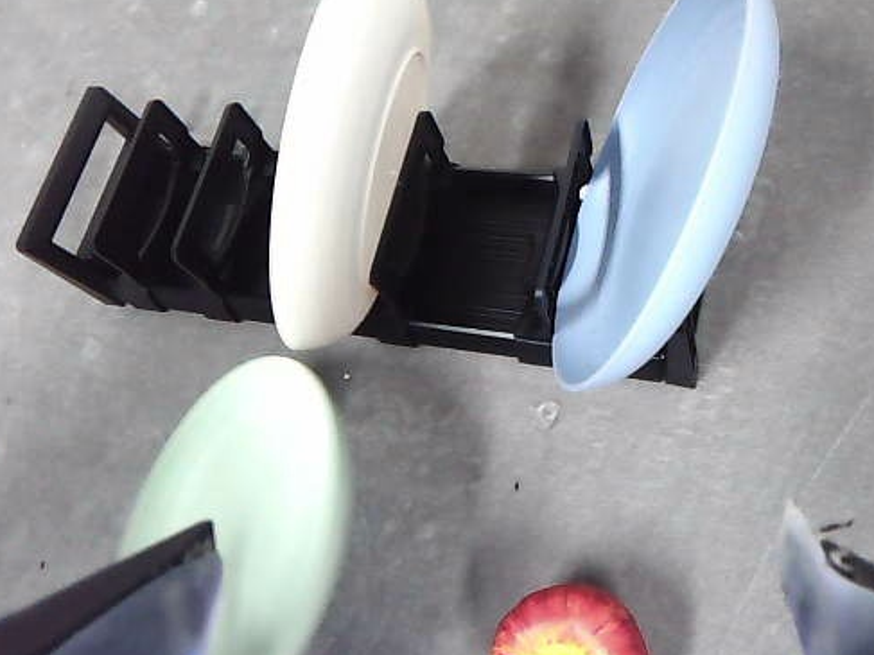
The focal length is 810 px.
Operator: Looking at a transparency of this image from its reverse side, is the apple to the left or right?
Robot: left
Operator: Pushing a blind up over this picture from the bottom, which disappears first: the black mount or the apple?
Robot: the apple
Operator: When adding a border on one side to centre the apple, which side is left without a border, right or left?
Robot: left
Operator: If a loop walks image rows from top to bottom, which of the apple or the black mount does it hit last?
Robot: the apple
